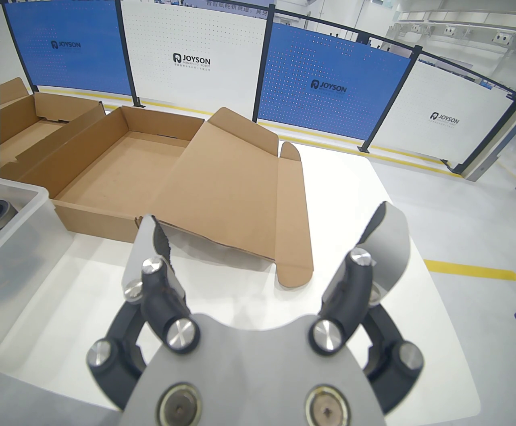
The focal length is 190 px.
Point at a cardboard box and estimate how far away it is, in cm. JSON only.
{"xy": [215, 179], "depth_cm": 35.3}
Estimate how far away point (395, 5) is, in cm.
202.9
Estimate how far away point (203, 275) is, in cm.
27.8
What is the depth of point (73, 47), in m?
1.910
